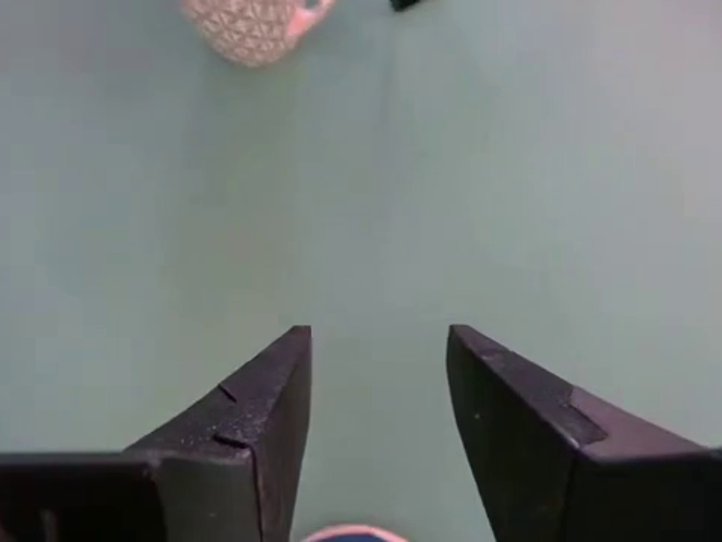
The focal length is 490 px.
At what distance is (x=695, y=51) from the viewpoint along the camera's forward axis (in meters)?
0.302

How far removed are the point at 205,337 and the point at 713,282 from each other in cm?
29.3

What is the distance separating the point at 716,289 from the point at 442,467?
0.601 ft

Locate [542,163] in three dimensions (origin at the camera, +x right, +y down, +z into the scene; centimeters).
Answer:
(10.8, -6.4, 29.4)

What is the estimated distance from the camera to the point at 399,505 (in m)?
0.265

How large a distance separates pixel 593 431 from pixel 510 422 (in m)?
0.016

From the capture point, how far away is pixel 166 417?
0.915ft

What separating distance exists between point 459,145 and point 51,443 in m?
0.301

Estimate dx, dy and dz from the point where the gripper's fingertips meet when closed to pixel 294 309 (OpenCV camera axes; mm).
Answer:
(-47, 4, 177)

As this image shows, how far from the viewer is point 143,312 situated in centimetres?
29.0

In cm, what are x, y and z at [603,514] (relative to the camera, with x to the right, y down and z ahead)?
(2.8, 2.8, 5.7)

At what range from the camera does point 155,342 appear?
0.286 m

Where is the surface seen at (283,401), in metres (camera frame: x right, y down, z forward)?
(-0.011, 0.019, 0.071)

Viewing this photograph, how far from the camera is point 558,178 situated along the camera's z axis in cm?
29.2

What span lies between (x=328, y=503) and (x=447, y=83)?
0.258 m

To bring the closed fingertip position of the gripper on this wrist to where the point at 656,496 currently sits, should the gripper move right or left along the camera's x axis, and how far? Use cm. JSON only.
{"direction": "right", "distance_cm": 2.2}

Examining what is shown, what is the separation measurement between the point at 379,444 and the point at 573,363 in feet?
0.385

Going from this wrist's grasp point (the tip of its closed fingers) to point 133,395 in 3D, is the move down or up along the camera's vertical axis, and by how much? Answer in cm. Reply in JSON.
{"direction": "down", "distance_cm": 5.4}

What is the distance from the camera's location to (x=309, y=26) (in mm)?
314

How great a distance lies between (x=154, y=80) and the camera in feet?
1.035

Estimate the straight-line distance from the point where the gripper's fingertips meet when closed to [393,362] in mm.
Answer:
173

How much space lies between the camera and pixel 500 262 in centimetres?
28.5
